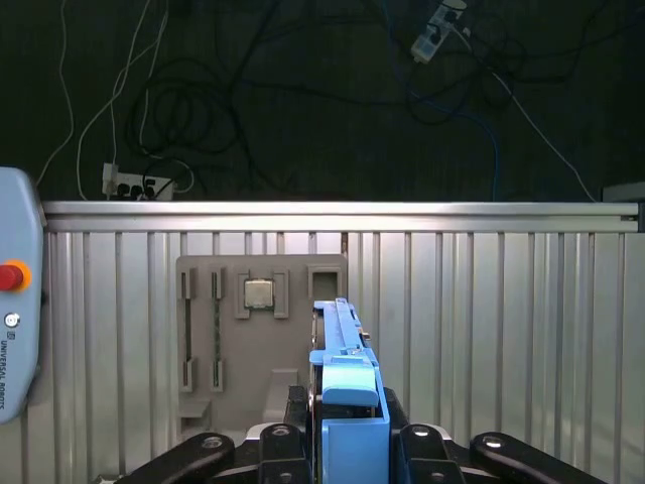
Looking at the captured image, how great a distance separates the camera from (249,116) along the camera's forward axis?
4.219 feet

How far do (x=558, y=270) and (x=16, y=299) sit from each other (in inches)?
25.61

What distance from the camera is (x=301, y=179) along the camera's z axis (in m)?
1.298

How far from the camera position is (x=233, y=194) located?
4.243 ft

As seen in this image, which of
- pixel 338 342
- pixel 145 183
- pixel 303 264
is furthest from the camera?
pixel 145 183

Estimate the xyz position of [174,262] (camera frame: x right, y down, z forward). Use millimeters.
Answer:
(-181, 19, 486)

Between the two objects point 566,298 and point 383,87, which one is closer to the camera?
point 566,298

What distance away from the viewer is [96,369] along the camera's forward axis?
0.486 m

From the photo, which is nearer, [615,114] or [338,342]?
[338,342]

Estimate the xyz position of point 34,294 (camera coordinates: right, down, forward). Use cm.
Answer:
(-32.7, 5.4, 44.8)

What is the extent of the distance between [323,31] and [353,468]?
138.3cm

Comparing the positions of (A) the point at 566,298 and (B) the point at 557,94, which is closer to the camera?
(A) the point at 566,298

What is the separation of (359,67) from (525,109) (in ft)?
1.883

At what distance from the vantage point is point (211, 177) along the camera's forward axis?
129.0cm

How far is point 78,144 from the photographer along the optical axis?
4.232 feet

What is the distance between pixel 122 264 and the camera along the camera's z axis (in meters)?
0.485

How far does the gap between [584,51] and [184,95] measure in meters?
1.332

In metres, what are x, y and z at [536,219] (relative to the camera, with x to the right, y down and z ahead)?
(0.270, -0.035, 0.501)

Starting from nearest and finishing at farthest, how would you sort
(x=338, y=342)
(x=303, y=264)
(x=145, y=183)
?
(x=338, y=342) < (x=303, y=264) < (x=145, y=183)

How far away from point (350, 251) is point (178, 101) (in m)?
1.049

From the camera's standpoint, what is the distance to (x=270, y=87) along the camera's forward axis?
128.3cm

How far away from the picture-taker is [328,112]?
1293 mm

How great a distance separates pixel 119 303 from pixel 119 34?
1.172 metres
